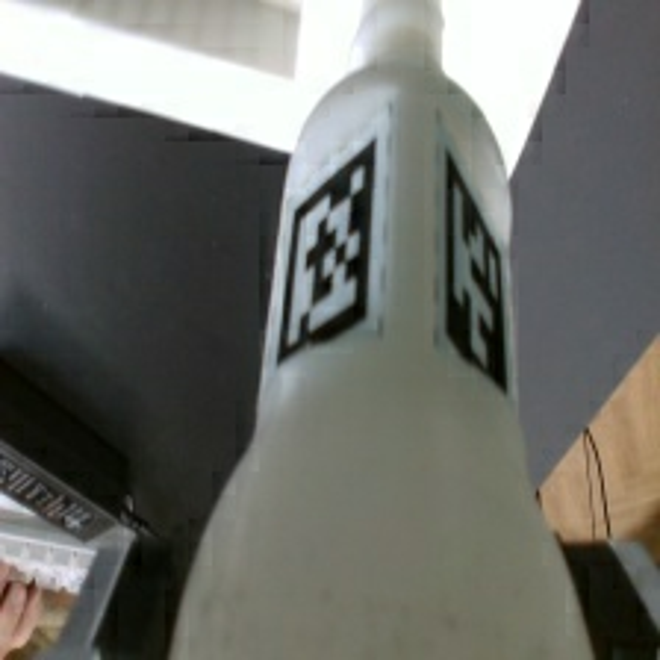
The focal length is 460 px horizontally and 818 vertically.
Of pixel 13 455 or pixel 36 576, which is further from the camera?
pixel 36 576

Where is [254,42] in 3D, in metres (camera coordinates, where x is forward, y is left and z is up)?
(0.180, 0.031, 0.061)

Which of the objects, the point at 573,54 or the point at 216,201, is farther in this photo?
the point at 216,201

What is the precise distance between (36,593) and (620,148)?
538 mm

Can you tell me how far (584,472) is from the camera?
1867 millimetres

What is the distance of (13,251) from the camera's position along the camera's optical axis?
0.271 m

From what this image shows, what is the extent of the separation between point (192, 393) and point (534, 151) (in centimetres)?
24.3

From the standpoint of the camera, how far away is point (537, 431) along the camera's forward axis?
13.97 inches

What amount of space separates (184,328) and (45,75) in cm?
13.9

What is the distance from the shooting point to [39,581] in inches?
17.80

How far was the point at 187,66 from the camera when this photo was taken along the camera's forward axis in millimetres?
175

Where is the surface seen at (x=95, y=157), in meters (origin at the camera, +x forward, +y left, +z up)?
(0.237, 0.121, 0.048)

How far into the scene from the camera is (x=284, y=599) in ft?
0.198

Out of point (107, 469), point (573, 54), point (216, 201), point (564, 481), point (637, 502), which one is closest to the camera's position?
point (573, 54)

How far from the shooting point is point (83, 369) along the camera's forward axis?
329 mm

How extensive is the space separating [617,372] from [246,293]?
9.82 inches

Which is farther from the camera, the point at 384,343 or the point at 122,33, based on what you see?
the point at 122,33

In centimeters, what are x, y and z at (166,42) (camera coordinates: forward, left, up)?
(17.2, 6.2, 5.8)

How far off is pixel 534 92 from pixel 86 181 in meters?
0.216

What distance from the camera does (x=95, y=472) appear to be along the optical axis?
365 millimetres

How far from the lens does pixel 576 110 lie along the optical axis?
21.6 cm

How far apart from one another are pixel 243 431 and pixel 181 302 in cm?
9.6

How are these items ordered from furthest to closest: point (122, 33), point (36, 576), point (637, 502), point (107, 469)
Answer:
1. point (637, 502)
2. point (36, 576)
3. point (107, 469)
4. point (122, 33)
